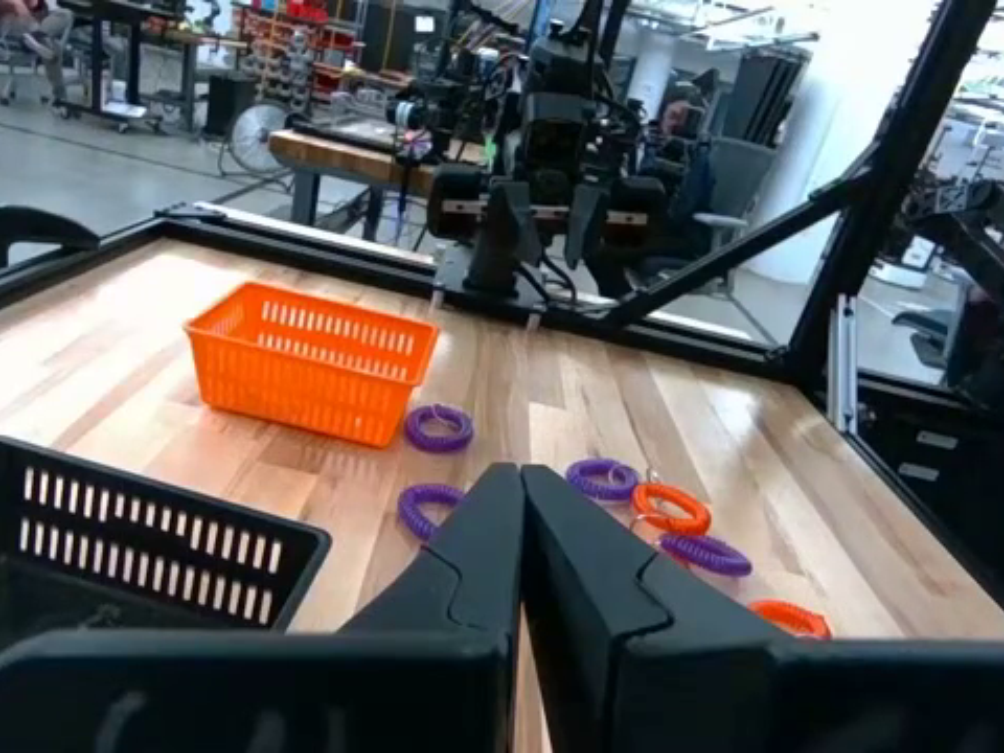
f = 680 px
Question: Would a 7 cm slot accommodate the orange basket located at (310, 362) widthwise? Write 1 for yes and 0 for no.
Answer: 0

Question: Can you tell me which is farther away, the orange basket located at (310, 362) or the black basket located at (28, 542)?
Answer: orange basket

Question: i need the depth for the orange-red keychain located at (687, 526)
Measure in centimeters. Just the number.
Answer: 41.5

